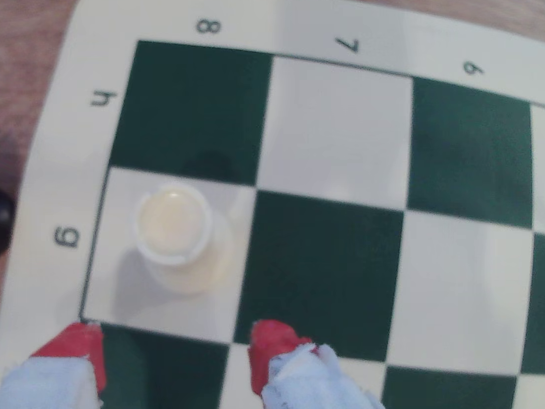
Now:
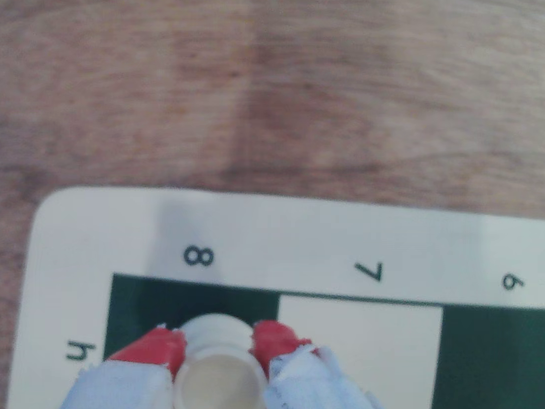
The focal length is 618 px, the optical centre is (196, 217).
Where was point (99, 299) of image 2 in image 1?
[124, 58]
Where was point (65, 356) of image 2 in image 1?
[90, 103]
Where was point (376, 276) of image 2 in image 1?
[354, 48]
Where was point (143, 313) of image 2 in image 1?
[160, 69]
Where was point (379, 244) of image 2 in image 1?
[356, 27]
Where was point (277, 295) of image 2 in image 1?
[271, 57]
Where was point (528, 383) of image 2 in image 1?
[498, 154]
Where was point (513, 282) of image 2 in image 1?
[473, 69]
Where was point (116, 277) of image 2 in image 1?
[140, 42]
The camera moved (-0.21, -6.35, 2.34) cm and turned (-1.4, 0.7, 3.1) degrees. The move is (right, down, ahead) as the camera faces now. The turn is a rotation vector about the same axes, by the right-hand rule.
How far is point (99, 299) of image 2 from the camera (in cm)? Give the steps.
Match in image 1: (124, 58)
Lens distortion: too large to triangulate
Depth by eye ≈ 13.5 cm
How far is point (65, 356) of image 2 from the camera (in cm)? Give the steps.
Match in image 1: (90, 103)
Lens distortion: too large to triangulate
Depth by eye ≈ 13.3 cm
